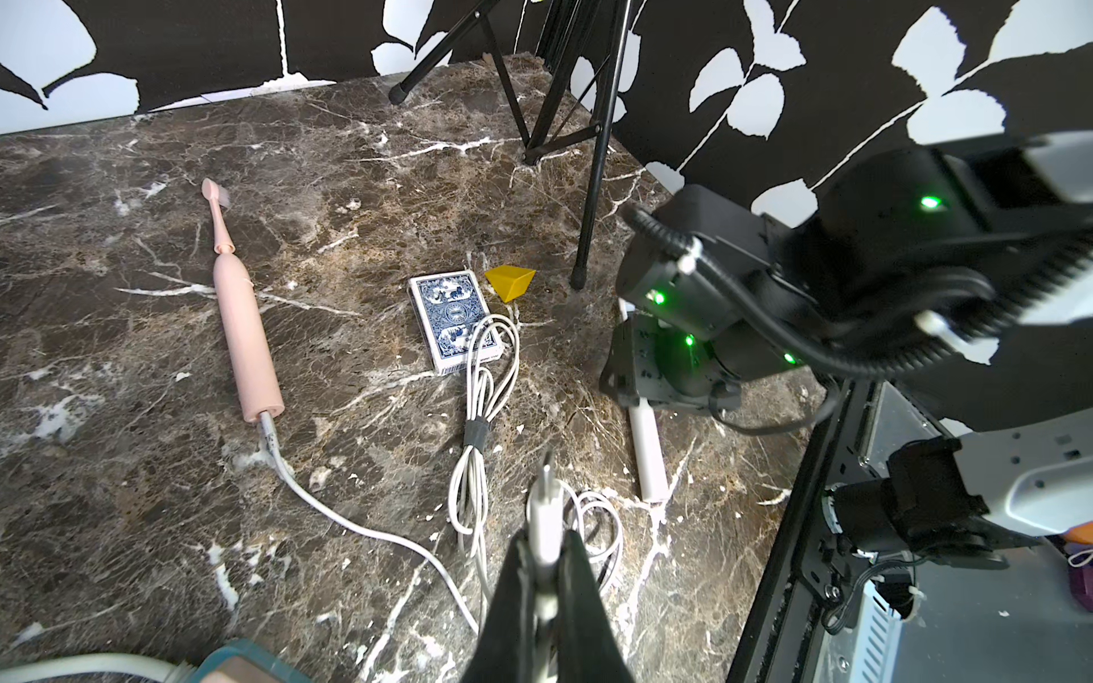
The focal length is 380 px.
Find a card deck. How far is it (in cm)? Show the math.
Position in the image: (456, 319)
Edge pixels: (440, 273), (465, 352)
Size in pixels = √((465 - 440)² + (352 - 273)²) = 83 px
Actual size ≈ 8.1 cm
Distance from the camera = focal length · actual size / size in pixels = 380 · 8.1 / 83 = 37.1 cm
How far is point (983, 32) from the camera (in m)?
0.41
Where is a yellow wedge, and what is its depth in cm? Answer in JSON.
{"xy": [510, 282], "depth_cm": 39.6}
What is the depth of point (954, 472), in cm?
31.8
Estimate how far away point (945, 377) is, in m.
0.58
